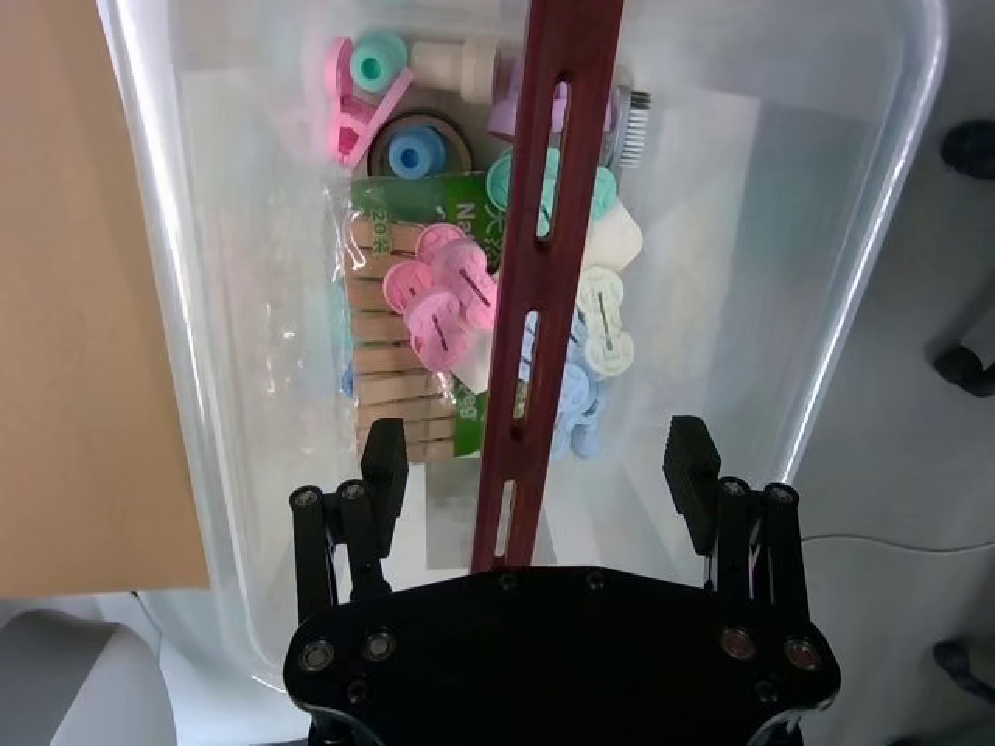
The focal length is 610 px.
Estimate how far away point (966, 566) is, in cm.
127.8
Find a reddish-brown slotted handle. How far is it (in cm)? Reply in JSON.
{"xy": [571, 39], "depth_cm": 12.2}
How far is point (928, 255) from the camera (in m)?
0.97
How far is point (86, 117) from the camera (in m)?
0.31
